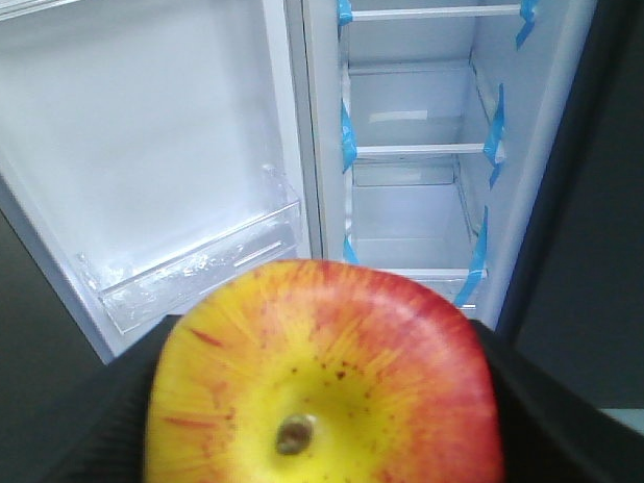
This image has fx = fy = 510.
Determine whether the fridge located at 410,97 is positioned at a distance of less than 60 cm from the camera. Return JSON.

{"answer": false}

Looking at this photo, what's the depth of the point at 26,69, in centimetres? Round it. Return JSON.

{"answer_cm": 47}

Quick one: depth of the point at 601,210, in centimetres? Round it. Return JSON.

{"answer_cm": 79}

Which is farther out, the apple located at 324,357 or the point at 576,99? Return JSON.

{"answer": "point at 576,99"}

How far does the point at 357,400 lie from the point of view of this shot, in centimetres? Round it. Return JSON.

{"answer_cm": 9}

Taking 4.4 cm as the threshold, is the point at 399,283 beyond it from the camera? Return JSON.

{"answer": true}

